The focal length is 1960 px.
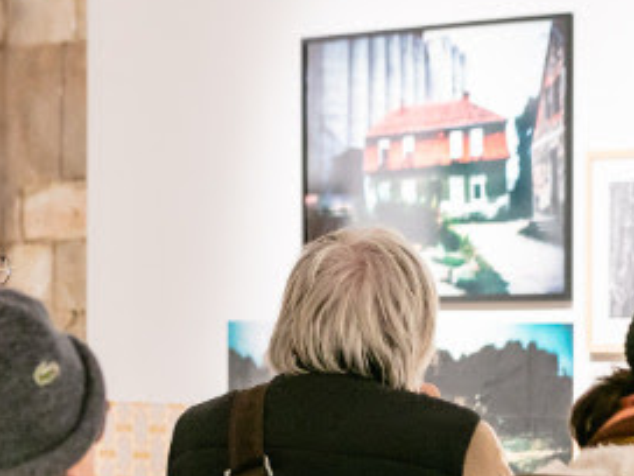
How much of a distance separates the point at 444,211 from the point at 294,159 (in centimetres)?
63

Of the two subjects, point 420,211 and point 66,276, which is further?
point 66,276

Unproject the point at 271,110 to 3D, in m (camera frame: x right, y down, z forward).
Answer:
(-0.14, -0.39, 6.06)

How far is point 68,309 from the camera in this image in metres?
7.07

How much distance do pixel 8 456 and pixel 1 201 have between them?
18.1ft

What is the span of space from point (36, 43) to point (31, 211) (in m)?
0.62

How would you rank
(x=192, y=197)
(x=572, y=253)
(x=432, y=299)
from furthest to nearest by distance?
(x=192, y=197) > (x=572, y=253) > (x=432, y=299)

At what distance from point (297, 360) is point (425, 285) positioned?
235mm

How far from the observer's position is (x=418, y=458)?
9.65 feet

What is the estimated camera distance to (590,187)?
5.21m

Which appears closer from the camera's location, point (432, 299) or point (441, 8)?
point (432, 299)

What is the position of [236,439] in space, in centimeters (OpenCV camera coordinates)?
(-12, 31, 302)

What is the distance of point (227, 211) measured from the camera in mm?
6166

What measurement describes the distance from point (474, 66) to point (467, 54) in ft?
0.14

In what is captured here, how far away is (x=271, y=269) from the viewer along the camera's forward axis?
605 cm

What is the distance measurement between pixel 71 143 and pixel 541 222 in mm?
2427

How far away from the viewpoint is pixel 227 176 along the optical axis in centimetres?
617

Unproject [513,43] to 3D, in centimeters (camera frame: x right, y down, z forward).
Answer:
(53, -53, 539)

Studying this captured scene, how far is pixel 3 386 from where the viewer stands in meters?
1.89

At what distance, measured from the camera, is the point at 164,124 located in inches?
249

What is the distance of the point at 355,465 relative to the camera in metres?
2.96

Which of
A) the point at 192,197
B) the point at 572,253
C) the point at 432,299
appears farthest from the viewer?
the point at 192,197

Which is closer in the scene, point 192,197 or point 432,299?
point 432,299
